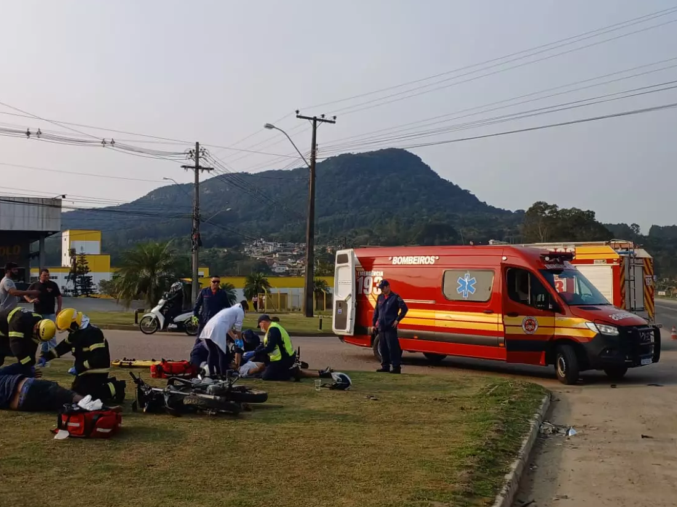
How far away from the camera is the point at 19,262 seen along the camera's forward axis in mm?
56225

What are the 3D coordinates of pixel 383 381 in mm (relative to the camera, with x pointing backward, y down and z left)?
(-12583, 2177, -759)

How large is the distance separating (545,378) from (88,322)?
9.40 metres

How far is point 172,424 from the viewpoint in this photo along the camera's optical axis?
26.7 feet

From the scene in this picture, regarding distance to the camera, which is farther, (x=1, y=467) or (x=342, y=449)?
(x=342, y=449)

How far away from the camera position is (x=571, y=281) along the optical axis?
14.6 metres

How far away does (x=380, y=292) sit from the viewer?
649 inches

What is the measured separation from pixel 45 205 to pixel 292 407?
48156mm

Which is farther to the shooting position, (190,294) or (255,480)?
(190,294)

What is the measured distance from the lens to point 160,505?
5.25 m

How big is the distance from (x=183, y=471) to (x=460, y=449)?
2746mm

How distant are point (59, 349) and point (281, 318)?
2460cm

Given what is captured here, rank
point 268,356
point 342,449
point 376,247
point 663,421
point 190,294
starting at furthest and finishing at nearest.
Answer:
1. point 190,294
2. point 376,247
3. point 268,356
4. point 663,421
5. point 342,449

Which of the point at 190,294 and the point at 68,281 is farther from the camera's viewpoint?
the point at 68,281

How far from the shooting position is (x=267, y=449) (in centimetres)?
711

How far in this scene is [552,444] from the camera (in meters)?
8.62

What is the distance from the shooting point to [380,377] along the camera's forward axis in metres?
13.3

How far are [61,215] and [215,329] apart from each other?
47.0m

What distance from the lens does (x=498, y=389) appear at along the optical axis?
38.0ft

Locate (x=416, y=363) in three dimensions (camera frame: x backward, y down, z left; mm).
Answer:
(-17277, 2566, -1831)

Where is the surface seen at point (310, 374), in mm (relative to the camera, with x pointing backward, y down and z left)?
(-12739, 2069, 472)

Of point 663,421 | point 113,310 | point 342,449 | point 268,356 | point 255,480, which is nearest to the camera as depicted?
point 255,480

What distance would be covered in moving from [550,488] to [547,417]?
12.0 feet
